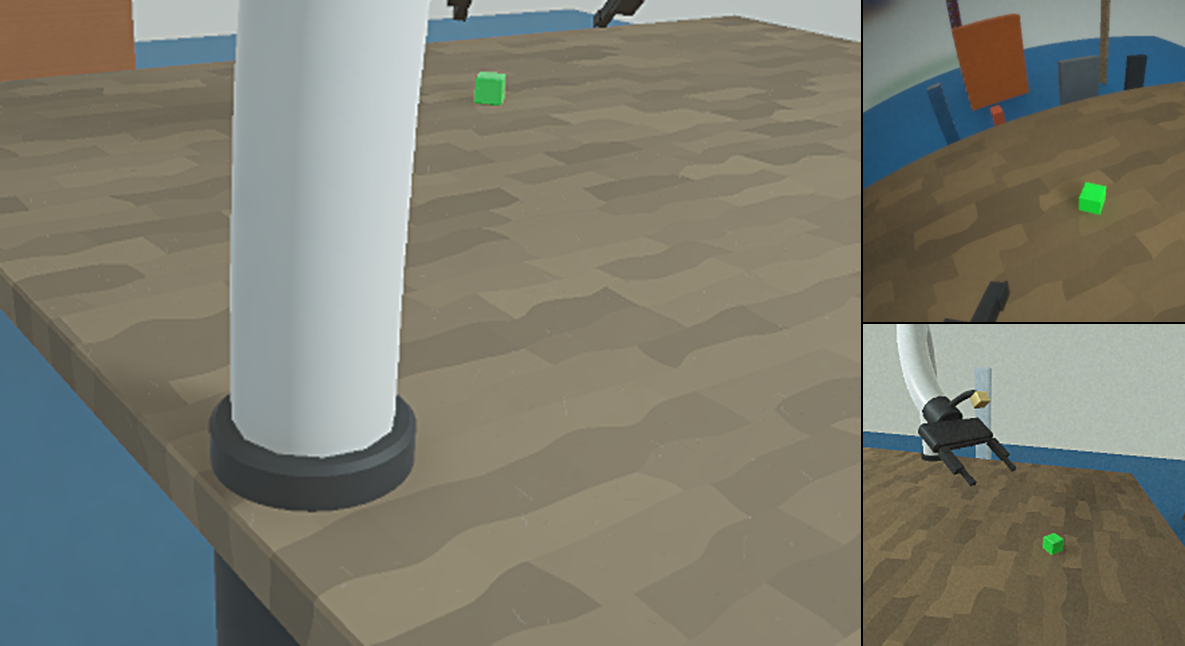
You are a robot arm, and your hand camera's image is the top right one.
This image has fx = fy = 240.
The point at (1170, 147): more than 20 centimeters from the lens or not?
yes
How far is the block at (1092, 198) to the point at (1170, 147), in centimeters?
19.6 centimeters
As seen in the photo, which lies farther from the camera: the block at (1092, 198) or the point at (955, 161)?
the point at (955, 161)
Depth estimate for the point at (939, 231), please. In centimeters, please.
31.4 centimeters
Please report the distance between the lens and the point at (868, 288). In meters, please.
0.265 meters
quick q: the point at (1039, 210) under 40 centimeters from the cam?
yes
